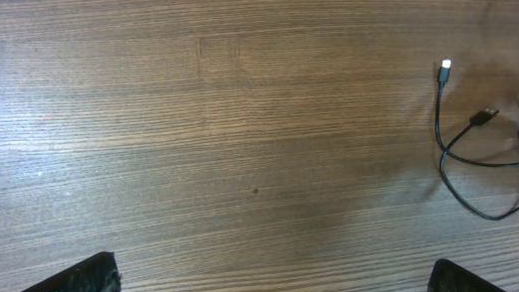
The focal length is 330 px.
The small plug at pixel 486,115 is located 14.4 in from the end effector's fingertips.
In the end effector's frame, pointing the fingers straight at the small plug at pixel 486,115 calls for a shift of 9.2 in right and 1.8 in down.
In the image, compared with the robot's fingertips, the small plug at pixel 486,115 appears higher.
